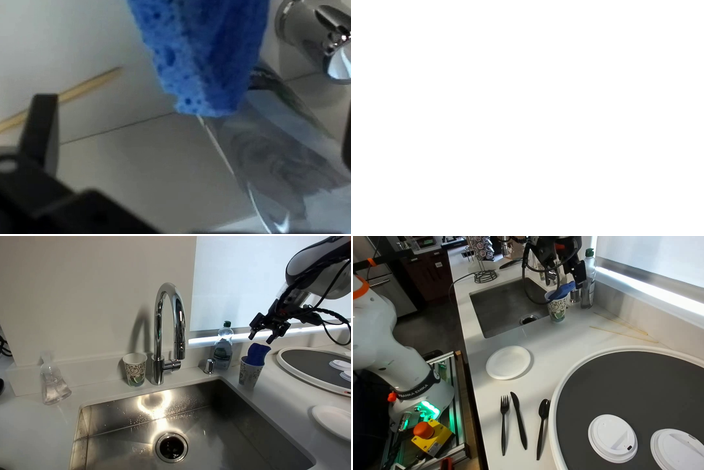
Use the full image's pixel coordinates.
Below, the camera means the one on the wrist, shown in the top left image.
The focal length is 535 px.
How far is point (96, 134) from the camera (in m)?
0.386
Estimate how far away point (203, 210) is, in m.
0.329
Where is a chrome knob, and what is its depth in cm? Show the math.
Location: (330, 32)
Edges: (308, 60), (350, 9)
Size in pixels = sqrt((350 - 308)^2 + (60 - 9)^2) = 66 px
Physical size: about 4.2 cm
Distance = focal length * physical size / size in pixels = 535 * 4.2 / 66 = 34.0 cm
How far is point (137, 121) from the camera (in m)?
0.387
